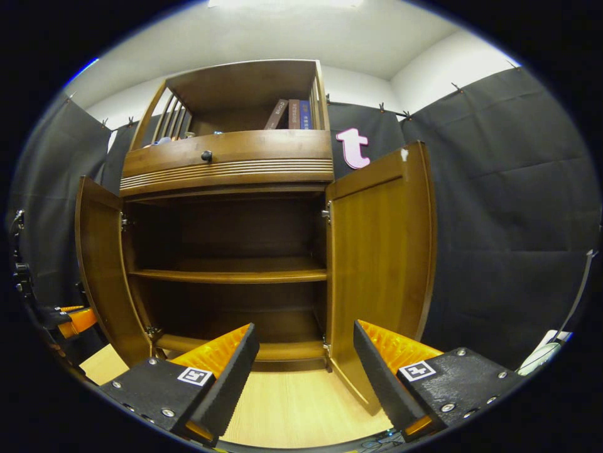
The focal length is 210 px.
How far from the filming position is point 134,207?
472 mm

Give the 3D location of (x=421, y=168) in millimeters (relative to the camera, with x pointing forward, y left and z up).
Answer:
(169, -120, 66)

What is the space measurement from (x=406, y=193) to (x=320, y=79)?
664 millimetres

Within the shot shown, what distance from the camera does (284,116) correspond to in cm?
71.2

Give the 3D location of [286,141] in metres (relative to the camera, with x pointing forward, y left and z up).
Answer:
(0.457, 0.038, 0.236)

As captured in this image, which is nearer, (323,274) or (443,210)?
(323,274)

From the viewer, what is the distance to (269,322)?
752 millimetres

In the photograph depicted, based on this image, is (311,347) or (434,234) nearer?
(434,234)

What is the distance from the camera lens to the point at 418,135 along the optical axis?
1.170m

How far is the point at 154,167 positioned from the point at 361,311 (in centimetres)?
60.6

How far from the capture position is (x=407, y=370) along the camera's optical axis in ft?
0.192

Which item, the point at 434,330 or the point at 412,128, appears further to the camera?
the point at 412,128

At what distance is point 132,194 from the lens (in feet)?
1.318

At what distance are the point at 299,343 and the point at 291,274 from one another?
31.4cm

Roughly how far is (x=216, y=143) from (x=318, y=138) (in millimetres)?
255

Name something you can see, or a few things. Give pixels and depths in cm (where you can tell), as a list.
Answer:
- light wooden table (288,402)
- brown wooden shoe cabinet (225,160): 43.1 cm

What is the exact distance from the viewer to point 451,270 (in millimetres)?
923

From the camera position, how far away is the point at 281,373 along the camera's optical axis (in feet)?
1.613
